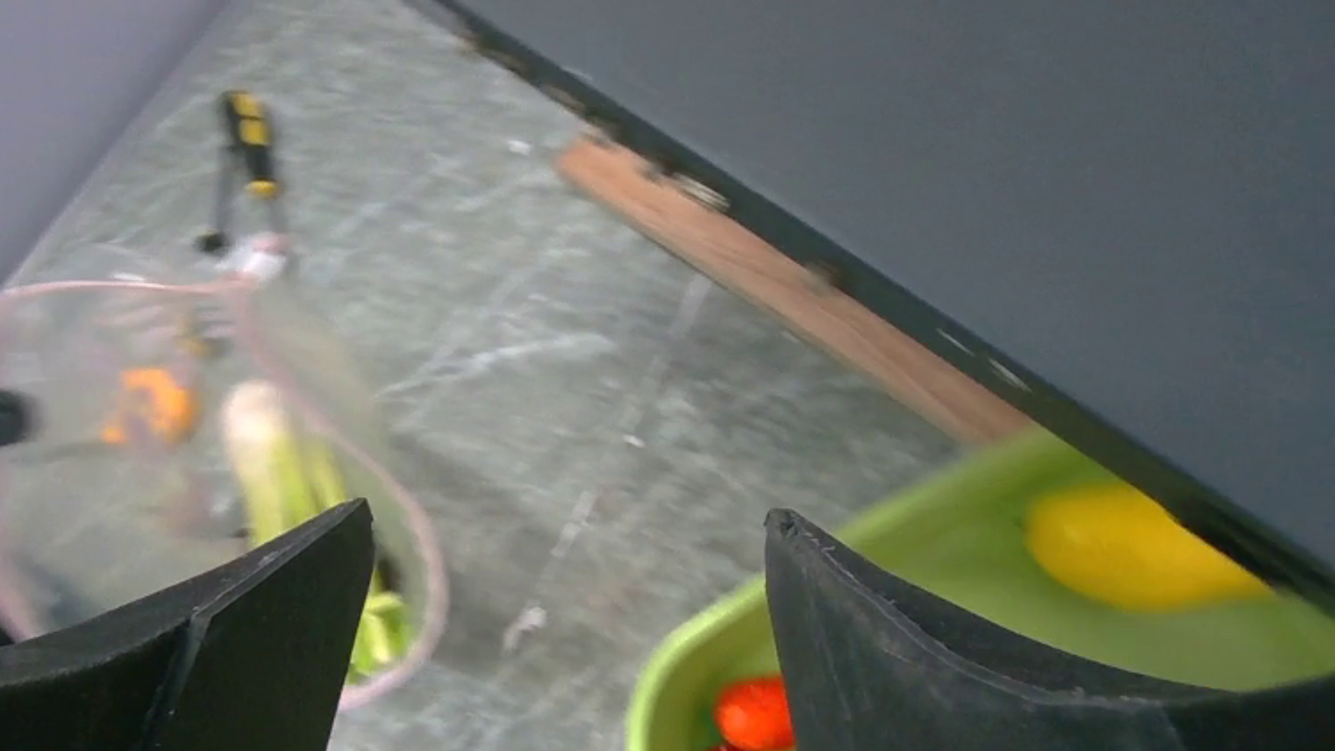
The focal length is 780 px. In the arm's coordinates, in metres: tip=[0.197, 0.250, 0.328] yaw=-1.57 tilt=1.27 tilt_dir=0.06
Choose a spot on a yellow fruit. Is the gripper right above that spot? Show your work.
Yellow fruit: pixel (1105, 539)
Where the gripper would land: (678, 653)
Gap right in the picture ~ 0.206 m
Gap up in the picture ~ 0.051 m
Picture right, in the arm's axes = (cos(yaw), sin(yaw)) = (cos(-1.57), sin(-1.57)) = (0.001, -1.000)
Picture up, in the arm's axes = (-sin(yaw), cos(yaw)) = (1.000, 0.001)
Move = gap right * picture right + gap up * picture up = 0.206 * (0.001, -1.000) + 0.051 * (1.000, 0.001) = (0.051, -0.206) m
New position = tip + move = (0.197, 0.250) + (0.051, -0.206) = (0.248, 0.044) m
Distance to move = sqrt(0.051**2 + (-0.206)**2) = 0.212 m
Lined up (within 0.02 m)? 0.212 >= 0.02, so no
